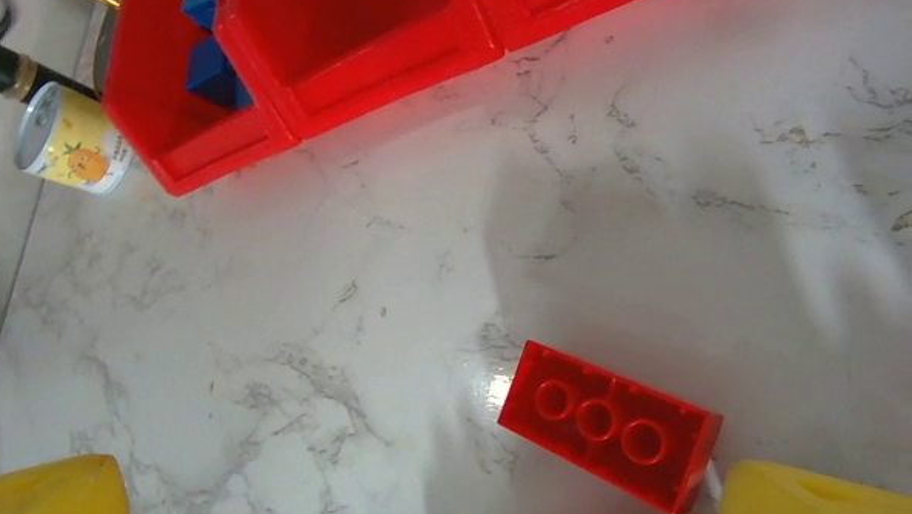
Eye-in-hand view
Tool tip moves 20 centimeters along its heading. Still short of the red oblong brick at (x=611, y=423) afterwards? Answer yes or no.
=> no
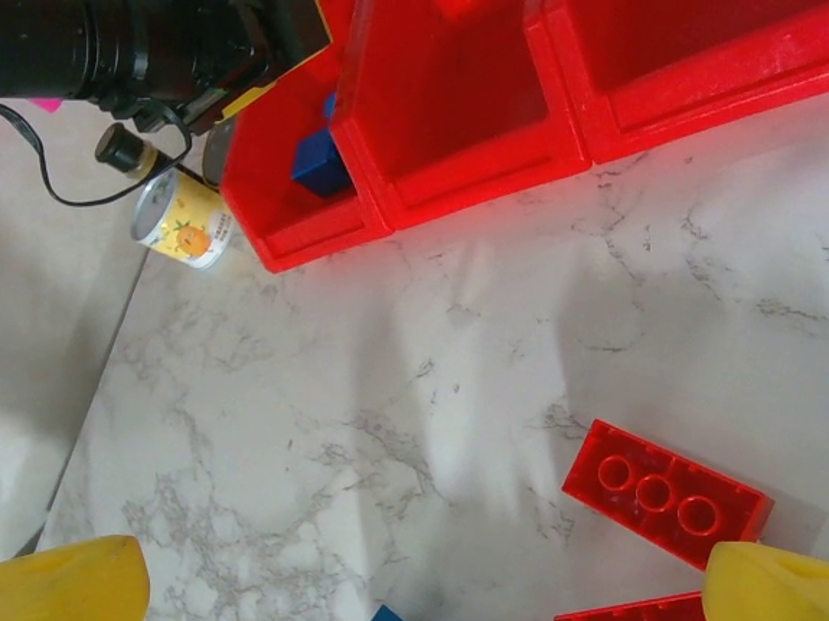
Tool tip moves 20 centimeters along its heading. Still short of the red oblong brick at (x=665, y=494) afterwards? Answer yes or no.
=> no
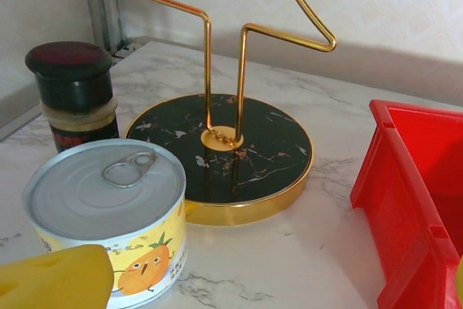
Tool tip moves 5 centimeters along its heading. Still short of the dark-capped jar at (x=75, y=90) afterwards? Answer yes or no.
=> yes
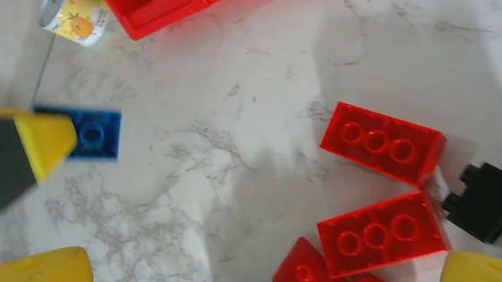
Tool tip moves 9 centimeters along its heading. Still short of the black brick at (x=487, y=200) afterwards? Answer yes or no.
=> no
